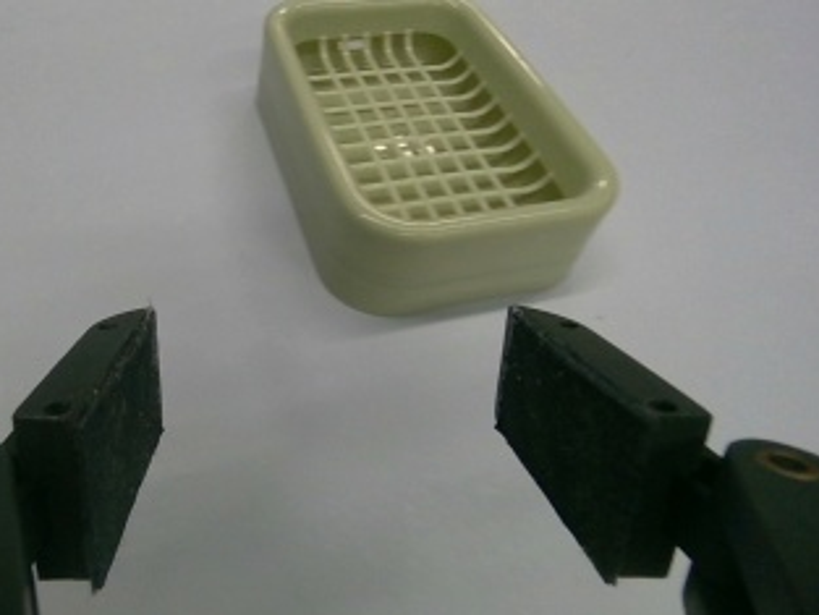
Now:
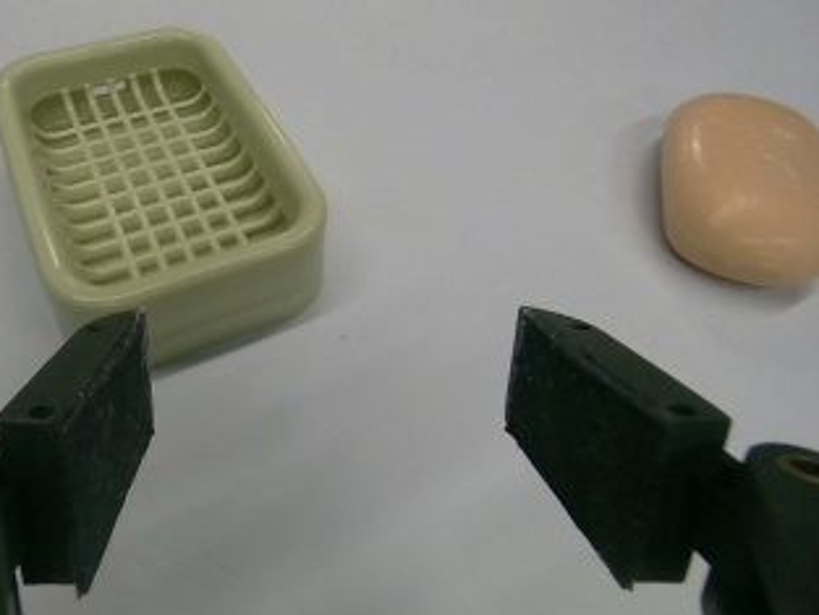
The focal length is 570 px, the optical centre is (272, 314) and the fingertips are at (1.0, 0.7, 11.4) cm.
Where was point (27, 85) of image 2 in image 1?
[298, 23]
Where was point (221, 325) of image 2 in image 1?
[480, 284]
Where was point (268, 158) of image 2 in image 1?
[541, 126]
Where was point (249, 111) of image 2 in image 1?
[521, 78]
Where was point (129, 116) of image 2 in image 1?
[382, 71]
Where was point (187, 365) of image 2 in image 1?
[433, 319]
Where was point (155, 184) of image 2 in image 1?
[416, 138]
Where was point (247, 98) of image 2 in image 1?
[517, 66]
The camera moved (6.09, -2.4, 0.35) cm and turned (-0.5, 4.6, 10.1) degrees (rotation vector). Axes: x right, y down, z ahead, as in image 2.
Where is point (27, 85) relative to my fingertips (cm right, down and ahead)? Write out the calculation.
Match in image 1: (298, 23)
Lens distortion: small
Without the rotation = (298, 23) rotated by (0.5, -4.6, -10.1) degrees = (200, 20)
Parallax in x = 200 - 27 = 173 px
Pixels from centre = 200 - 272 = -72 px
Depth = (focal length * move right - pixels from centre * move ahead) / parallax = (570 * 6.09 - (-72) * 0.35) / 173 = (3471.3 - (-25.2)) / 173 = 3496.5 / 173 = 20.2 cm
Right of the camera = (x - centre x) * depth / focal length = (27 - 272) * 20.2 / 570 = -8.7 cm
Down from the camera = (y - centre y) * depth / focal length = (85 - 314) * 20.2 / 570 = -8.1 cm
Offset = (right, down, depth) - fingertips = (-8.7, -8.1, 20.2) - (1.0, 0.7, 11.4) = (-9.7, -8.8, 8.8) cm
Between the fingers? no
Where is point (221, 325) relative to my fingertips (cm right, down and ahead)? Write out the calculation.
Match in image 1: (480, 284)
Lens distortion: small
Without the rotation = (480, 284) rotated by (0.5, -4.6, -10.1) degrees = (421, 249)
Parallax in x = 421 - 221 = 200 px
Pixels from centre = 421 - 272 = 149 px
Depth = (focal length * move right - pixels from centre * move ahead) / parallax = (570 * 6.09 - 149 * 0.35) / 200 = (3471.3 - 52.15) / 200 = 3419.15 / 200 = 17.1 cm
Right of the camera = (x - centre x) * depth / focal length = (221 - 272) * 17.1 / 570 = -1.5 cm
Down from the camera = (y - centre y) * depth / focal length = (325 - 314) * 17.1 / 570 = 0.3 cm
Offset = (right, down, depth) - fingertips = (-1.5, 0.3, 17.1) - (1.0, 0.7, 11.4) = (-2.5, -0.4, 5.7) cm
Between the fingers? no
